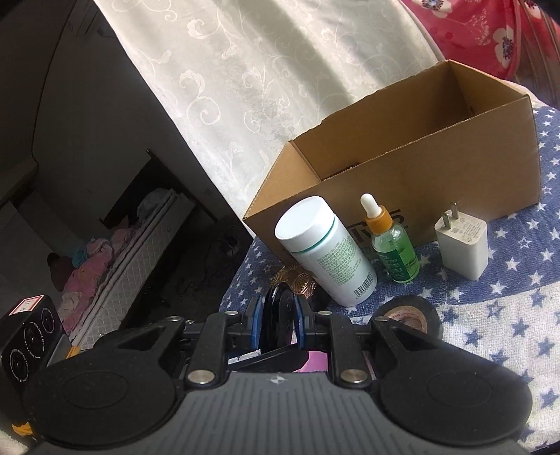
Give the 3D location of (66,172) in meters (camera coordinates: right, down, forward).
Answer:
(-2.640, -0.827, 2.385)

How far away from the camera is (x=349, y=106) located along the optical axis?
0.346 m

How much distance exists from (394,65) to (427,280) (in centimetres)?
102.1

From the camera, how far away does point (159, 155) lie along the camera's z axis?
2.076m

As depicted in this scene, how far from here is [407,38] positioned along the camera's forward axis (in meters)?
0.717

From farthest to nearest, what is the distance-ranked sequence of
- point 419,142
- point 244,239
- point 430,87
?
point 244,239
point 430,87
point 419,142

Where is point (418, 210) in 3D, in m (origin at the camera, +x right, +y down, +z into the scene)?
(0.124, -0.025, 0.207)

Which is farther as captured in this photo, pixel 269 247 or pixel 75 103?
pixel 75 103

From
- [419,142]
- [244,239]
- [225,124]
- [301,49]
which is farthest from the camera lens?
[244,239]

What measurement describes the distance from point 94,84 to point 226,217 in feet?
6.078

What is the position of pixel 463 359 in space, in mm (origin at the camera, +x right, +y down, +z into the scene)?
(52, 34, 54)

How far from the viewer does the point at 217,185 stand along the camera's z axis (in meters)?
0.477

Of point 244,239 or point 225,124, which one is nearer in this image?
point 225,124

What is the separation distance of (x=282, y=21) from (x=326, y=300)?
3.019 ft

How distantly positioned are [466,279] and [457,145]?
11.0 cm

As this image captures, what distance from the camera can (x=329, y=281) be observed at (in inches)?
8.71

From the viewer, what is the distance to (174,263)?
214.7 centimetres

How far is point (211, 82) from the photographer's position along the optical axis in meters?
0.513

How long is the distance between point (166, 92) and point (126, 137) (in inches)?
82.60

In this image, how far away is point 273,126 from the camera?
2.134 feet

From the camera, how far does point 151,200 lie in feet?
7.162

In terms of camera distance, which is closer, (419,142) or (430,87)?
(419,142)

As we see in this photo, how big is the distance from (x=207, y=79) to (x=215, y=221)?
6.382 feet
